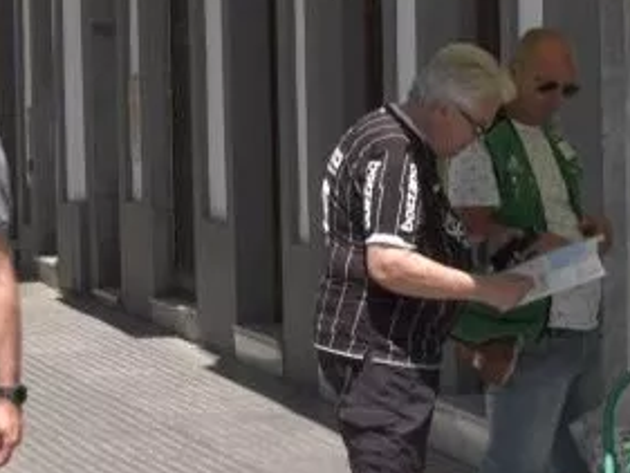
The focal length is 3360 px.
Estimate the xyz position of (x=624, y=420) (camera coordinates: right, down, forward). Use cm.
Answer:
(111, 66, 1210)

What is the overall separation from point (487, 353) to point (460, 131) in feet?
2.83

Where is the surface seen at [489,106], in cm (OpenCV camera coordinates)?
(48, -36, 925)

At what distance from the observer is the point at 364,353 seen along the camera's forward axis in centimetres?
922

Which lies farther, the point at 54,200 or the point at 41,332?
the point at 54,200

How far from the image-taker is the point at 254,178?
1885 cm

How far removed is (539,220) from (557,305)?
268mm

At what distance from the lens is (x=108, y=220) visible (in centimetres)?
2330

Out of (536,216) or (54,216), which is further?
(54,216)

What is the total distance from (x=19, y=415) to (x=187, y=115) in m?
13.3

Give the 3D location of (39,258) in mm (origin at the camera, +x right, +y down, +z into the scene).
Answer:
(-2069, 168, 25301)

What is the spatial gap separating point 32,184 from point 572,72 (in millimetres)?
16134

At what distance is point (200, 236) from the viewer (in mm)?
19566

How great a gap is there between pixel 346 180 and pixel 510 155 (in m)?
0.84

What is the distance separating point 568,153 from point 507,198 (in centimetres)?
30

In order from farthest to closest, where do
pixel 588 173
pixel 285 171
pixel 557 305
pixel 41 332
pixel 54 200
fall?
pixel 54 200 > pixel 41 332 > pixel 285 171 > pixel 588 173 > pixel 557 305

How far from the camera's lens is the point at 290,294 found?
1731 centimetres

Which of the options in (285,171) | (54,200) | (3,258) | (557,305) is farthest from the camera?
(54,200)

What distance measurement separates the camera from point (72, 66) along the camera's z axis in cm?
2421

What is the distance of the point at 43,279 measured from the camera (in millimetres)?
25160

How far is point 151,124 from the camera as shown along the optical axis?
21.5m

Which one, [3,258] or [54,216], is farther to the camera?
[54,216]

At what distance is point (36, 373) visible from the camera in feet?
60.6
